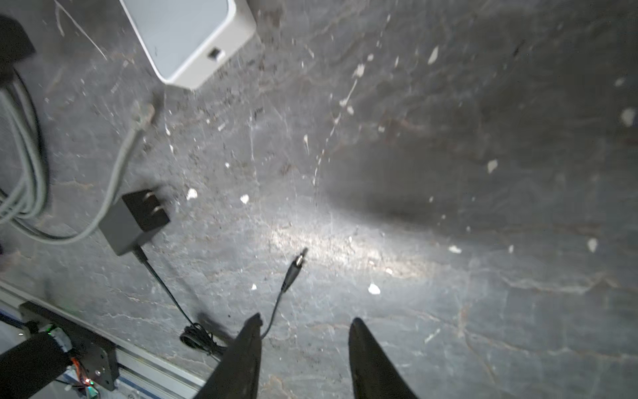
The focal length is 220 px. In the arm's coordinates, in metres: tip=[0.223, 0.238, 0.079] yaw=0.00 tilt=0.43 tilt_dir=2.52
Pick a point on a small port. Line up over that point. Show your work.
Small port: at (216, 54)
Going straight down, the gripper lands at: (338, 254)
Error right in the image: about -0.081 m
Error up in the image: about 0.125 m
Image right, in the arm's axes = (cos(yaw), sin(yaw)) = (cos(0.00), sin(0.00)) = (1.000, 0.000)
Image up, in the arm's axes = (-sin(yaw), cos(yaw)) = (0.000, 1.000)
Move = error right * image right + error up * image up = -0.081 * (1.000, 0.000) + 0.125 * (0.000, 1.000) = (-0.081, 0.125) m
Goal = tip + move = (0.223, 0.238) + (-0.081, 0.125) = (0.142, 0.363) m
Length of the move = sqrt((-0.081)^2 + 0.125^2) = 0.149 m
Lined up before the move (within 0.02 m)? 0.149 >= 0.02, so no
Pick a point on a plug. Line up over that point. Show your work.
Plug: at (136, 216)
Going straight down, the gripper lands at: (338, 254)
Error right in the image: about -0.163 m
Error up in the image: about 0.018 m
Image right, in the arm's axes = (cos(yaw), sin(yaw)) = (cos(0.00), sin(0.00)) = (1.000, 0.000)
Image up, in the arm's axes = (-sin(yaw), cos(yaw)) = (0.000, 1.000)
Move = error right * image right + error up * image up = -0.163 * (1.000, 0.000) + 0.018 * (0.000, 1.000) = (-0.163, 0.018) m
Goal = tip + move = (0.223, 0.238) + (-0.163, 0.018) = (0.060, 0.256) m
Length of the move = sqrt((-0.163)^2 + 0.018^2) = 0.164 m
Lined up before the move (within 0.02 m)? 0.164 >= 0.02, so no
